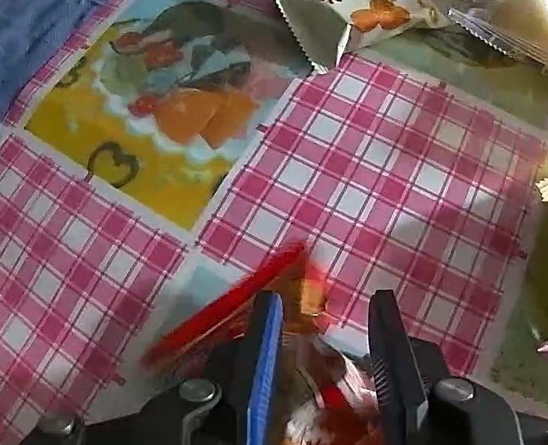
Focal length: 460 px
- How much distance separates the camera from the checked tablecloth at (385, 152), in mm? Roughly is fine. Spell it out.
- One hundred ninety-eight millimetres
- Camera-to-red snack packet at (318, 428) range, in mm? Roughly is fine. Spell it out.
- One hundred twenty-two millimetres
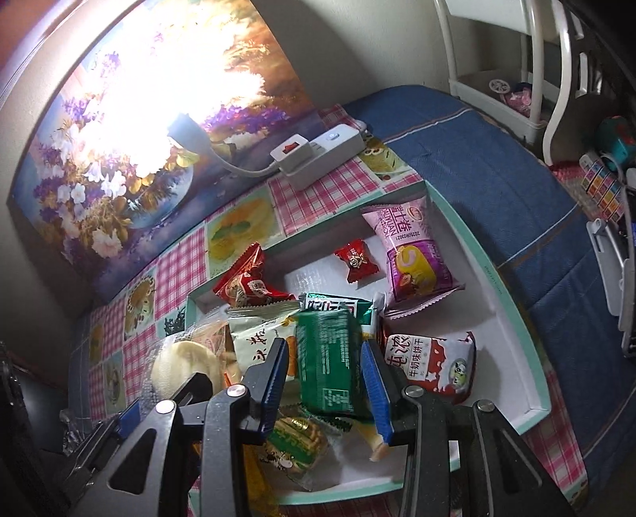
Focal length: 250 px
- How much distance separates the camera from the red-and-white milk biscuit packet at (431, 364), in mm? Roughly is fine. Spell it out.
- One hundred forty-eight millimetres
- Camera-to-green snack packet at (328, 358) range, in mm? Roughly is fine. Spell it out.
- One hundred forty-nine millimetres
